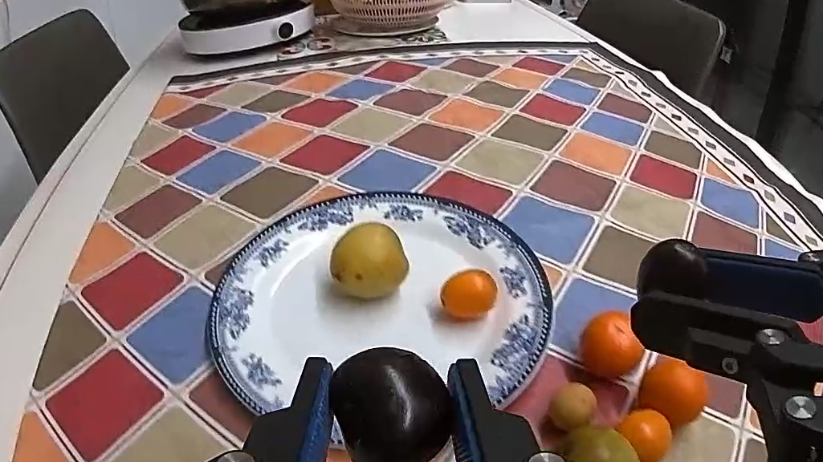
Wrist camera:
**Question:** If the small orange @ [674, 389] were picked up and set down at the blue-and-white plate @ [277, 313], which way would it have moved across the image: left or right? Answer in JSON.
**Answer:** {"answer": "left"}

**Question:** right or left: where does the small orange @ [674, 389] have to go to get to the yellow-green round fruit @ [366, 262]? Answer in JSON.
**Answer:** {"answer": "left"}

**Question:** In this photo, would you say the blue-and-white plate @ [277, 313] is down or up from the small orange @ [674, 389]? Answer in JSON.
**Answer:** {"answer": "up"}

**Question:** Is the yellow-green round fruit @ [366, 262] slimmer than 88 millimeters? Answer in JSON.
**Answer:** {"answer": true}

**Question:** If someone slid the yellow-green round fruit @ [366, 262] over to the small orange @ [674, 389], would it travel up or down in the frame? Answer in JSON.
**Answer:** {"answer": "down"}

